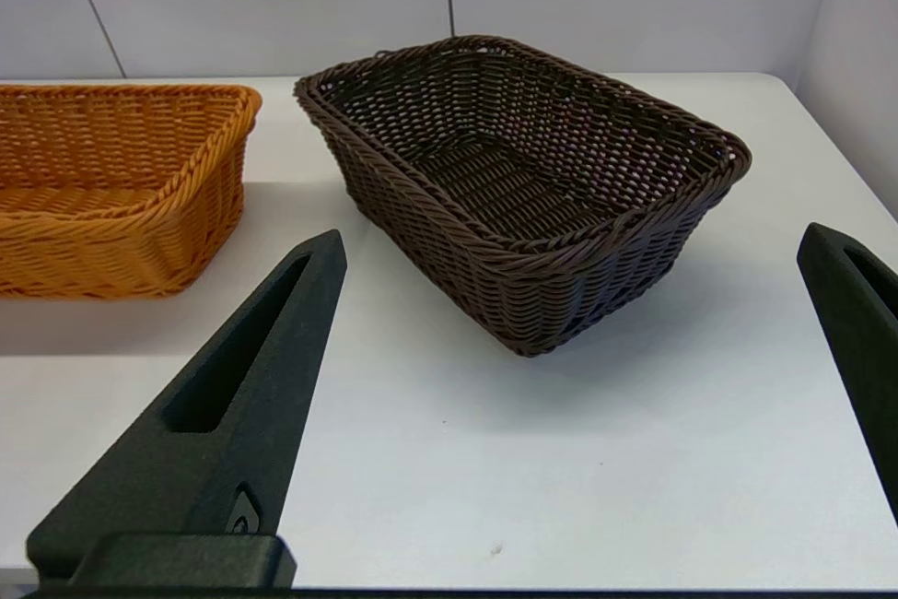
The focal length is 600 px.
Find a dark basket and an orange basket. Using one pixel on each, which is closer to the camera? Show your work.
Dark basket: pixel (496, 277), depth ≈ 31.4 cm
Orange basket: pixel (81, 174), depth ≈ 51.3 cm
Compare the depths: 31.4 < 51.3
Closer to the camera: dark basket
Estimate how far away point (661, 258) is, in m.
0.375
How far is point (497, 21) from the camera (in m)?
0.667
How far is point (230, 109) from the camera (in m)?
0.478
